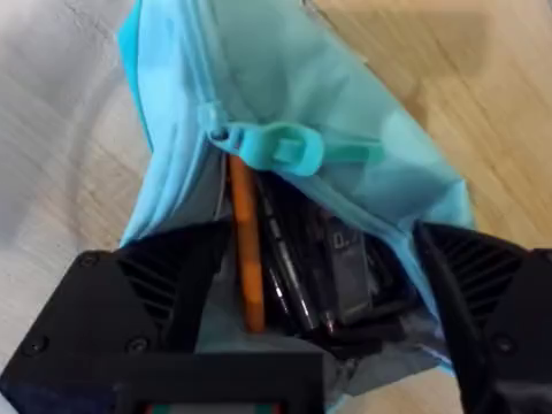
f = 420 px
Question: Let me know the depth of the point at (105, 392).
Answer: about 10.3 cm

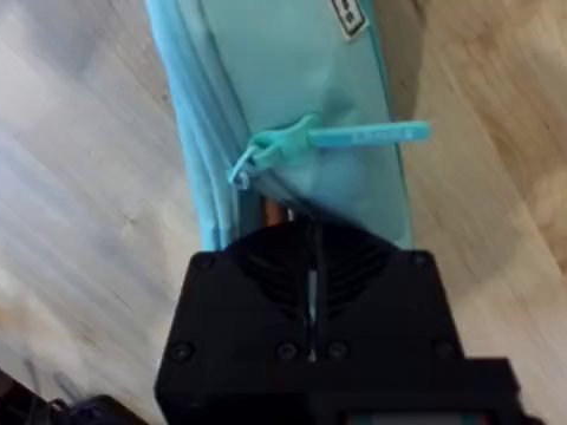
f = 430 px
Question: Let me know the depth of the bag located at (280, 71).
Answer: about 16.1 cm

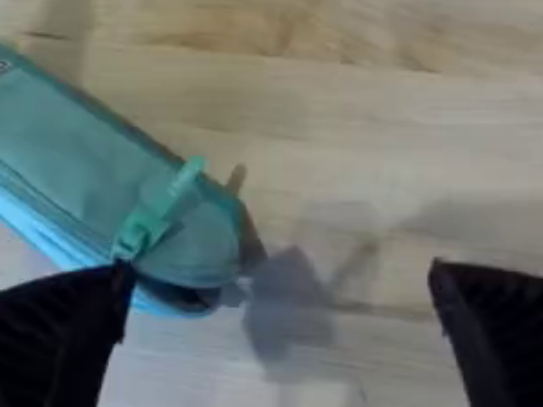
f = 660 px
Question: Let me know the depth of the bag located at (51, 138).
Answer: about 32.4 cm

